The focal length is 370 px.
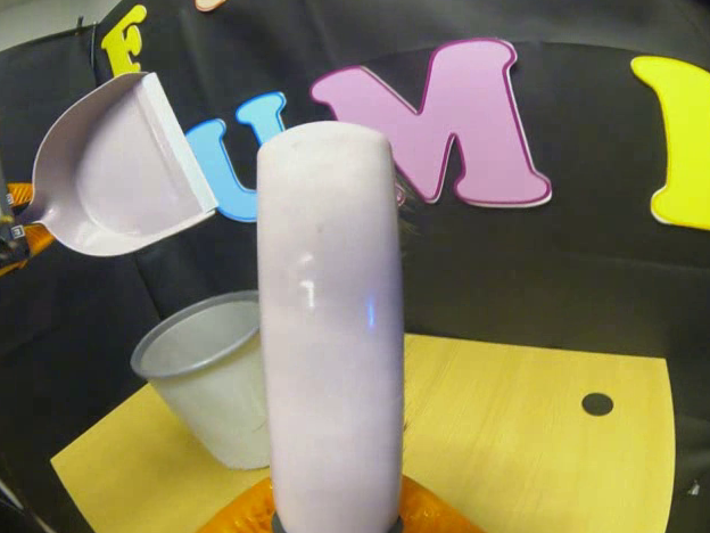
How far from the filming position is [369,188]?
0.291ft

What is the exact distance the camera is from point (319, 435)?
0.248 feet

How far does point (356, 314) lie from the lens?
81 mm

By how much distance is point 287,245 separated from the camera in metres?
0.085

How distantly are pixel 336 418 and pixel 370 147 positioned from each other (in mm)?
77

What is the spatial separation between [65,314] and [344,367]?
1098 mm

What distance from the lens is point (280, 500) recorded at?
0.078 m

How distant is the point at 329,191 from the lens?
3.36 inches

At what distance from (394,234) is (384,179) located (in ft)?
0.054

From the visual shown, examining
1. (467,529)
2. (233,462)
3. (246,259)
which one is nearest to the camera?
(467,529)

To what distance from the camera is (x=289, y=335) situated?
82mm

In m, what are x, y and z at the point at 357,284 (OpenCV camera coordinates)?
(0.001, 0.004, 0.083)

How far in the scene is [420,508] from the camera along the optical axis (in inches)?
3.32

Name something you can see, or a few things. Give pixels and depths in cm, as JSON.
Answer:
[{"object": "broom", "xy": [329, 337], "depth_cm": 8.0}]

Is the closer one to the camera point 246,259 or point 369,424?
point 369,424

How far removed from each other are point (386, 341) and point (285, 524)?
0.215 feet

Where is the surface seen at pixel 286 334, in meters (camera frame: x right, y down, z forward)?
(-0.016, 0.018, 0.082)

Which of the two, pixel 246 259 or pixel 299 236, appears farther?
pixel 246 259
